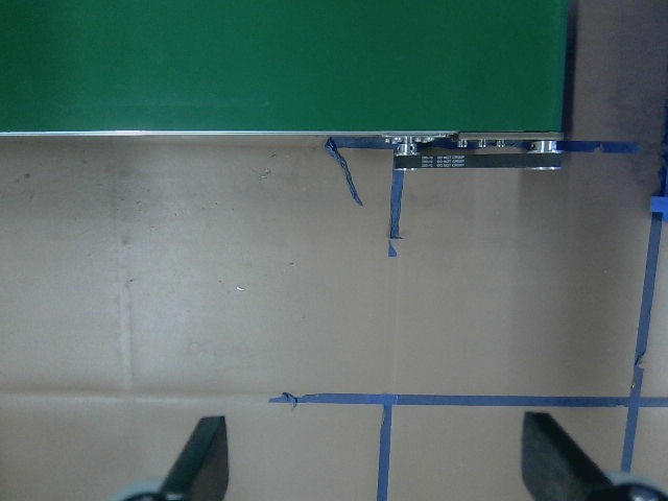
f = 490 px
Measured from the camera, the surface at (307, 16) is 34.8 cm away.
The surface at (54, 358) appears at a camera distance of 45.5 cm.
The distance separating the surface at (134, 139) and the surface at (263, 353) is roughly 22.5 cm.
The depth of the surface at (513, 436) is 47.1 cm.
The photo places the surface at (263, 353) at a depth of 45.7 cm.
